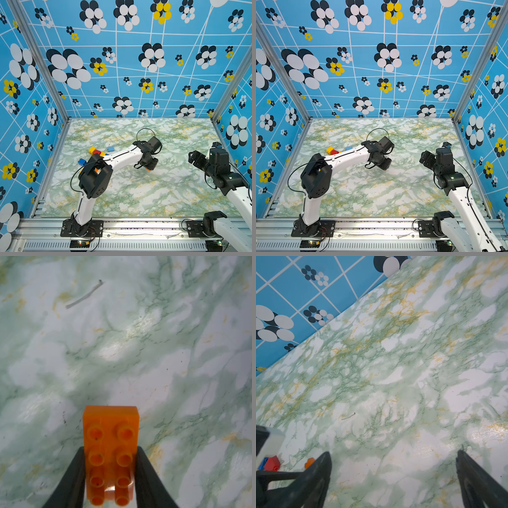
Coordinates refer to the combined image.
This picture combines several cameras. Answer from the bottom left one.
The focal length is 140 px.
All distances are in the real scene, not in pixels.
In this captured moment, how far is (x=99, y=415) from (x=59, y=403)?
77 millimetres

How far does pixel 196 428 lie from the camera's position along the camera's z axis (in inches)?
7.23

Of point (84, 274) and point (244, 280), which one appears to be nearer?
point (84, 274)

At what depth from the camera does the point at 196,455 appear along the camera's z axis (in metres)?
0.191

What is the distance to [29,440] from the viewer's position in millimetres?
134

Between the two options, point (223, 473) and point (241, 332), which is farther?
point (223, 473)

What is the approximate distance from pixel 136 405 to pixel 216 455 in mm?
125

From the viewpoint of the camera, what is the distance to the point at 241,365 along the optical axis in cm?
18.3

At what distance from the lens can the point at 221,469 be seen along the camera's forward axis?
205 mm

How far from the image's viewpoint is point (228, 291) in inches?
6.35

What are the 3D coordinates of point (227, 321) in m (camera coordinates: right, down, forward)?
(0.109, -0.062, 0.167)

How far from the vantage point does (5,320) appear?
0.360ft

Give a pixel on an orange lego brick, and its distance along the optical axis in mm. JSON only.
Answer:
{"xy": [110, 441], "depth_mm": 83}

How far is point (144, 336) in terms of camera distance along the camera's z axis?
0.479ft

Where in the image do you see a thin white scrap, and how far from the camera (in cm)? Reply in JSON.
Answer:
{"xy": [85, 296], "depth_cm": 12.4}

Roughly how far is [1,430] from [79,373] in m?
0.093

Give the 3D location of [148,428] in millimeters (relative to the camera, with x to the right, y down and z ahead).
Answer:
(24, 48, 167)

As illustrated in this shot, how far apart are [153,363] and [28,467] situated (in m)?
0.166

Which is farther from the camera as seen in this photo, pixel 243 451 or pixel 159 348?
pixel 243 451
